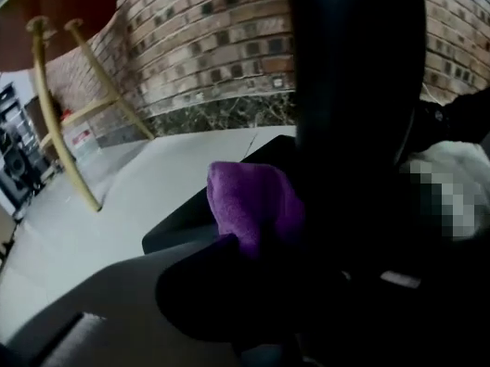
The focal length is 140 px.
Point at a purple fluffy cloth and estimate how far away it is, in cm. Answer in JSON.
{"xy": [251, 197], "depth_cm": 10.2}
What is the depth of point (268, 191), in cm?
11.0
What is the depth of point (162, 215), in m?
0.249
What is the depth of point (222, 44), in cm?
36.8
